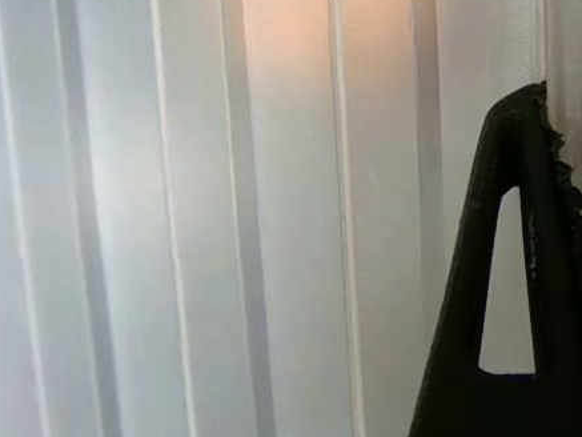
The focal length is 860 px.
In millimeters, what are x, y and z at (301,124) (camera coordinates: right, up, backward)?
(3, 20, -185)

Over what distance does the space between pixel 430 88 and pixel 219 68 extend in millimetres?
47

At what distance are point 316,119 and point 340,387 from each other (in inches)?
2.28

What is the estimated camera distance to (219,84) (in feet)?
0.623

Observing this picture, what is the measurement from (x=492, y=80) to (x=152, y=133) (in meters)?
0.078

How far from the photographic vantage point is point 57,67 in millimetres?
204

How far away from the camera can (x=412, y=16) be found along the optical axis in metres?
0.168

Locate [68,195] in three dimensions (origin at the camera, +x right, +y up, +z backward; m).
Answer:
(-0.049, 0.006, -0.211)

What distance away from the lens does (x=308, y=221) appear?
18.9cm

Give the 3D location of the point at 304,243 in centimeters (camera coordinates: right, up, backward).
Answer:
(0.3, -0.5, -19.0)

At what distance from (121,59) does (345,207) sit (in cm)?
5.9

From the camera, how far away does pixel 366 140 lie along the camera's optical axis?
0.587 ft

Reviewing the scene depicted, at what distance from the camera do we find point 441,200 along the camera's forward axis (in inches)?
6.77

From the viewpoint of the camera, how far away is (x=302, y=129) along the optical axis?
0.607 feet

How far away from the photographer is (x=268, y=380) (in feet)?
0.649

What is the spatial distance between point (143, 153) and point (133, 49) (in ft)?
0.075

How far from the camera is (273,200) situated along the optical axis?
0.192 m
